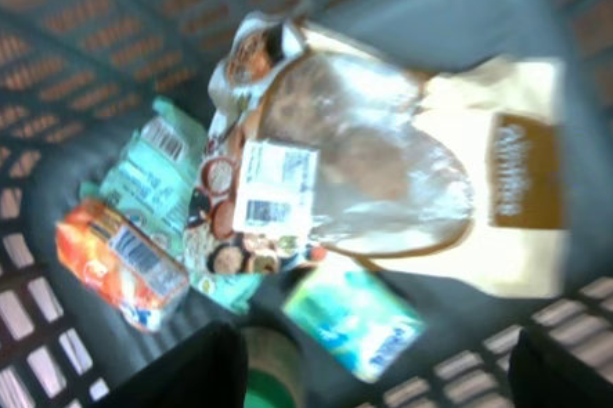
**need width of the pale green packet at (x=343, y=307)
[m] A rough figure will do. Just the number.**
0.05

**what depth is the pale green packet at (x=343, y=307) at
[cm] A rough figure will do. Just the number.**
28

